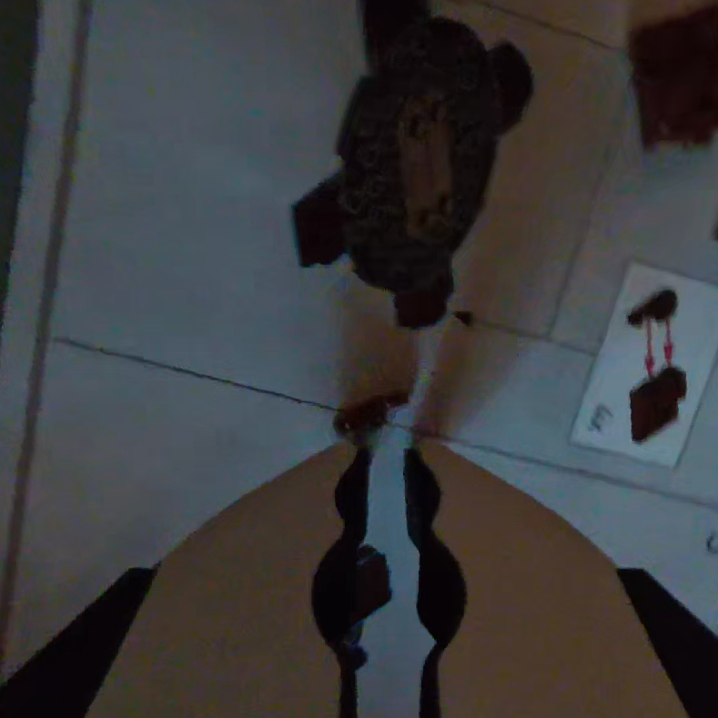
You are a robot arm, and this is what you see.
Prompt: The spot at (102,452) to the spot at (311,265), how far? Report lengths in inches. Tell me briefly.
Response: The spot at (311,265) lies at a distance from the spot at (102,452) of about 2.2 in.

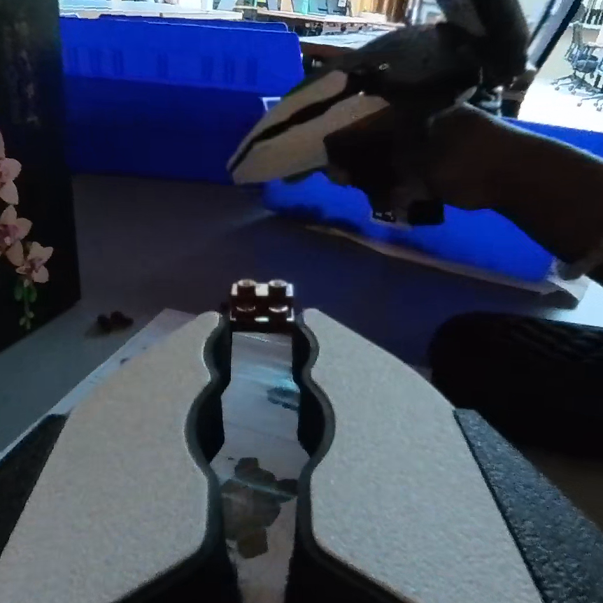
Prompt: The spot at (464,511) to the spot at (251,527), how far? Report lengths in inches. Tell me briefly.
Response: The spot at (251,527) lies at a distance from the spot at (464,511) of about 6.3 in.

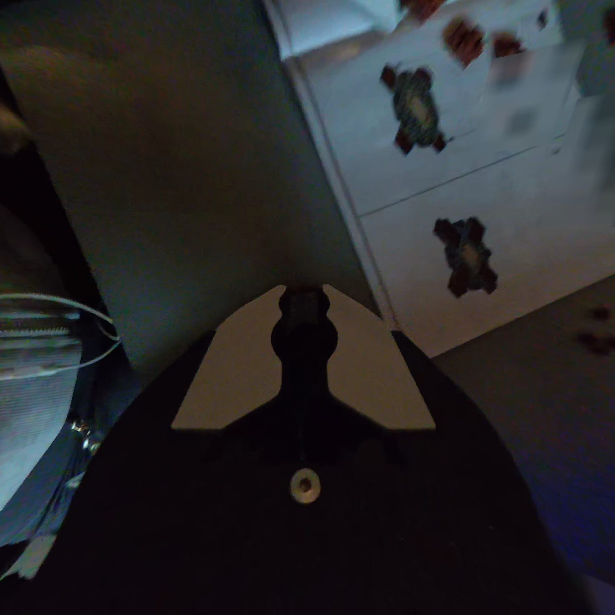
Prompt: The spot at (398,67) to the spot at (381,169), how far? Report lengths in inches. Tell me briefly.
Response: The spot at (381,169) lies at a distance from the spot at (398,67) of about 2.4 in.

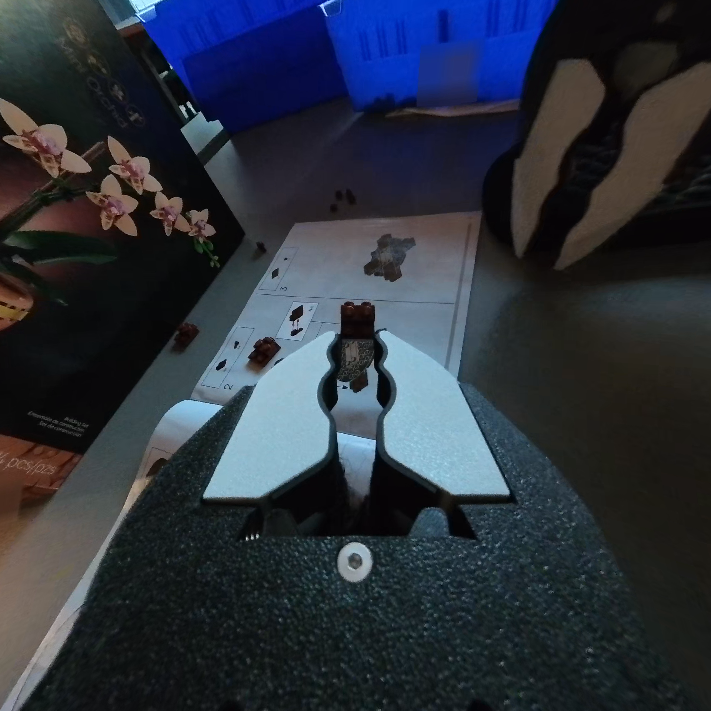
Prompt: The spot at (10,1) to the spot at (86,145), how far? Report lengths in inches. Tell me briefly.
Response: The spot at (86,145) lies at a distance from the spot at (10,1) of about 2.3 in.

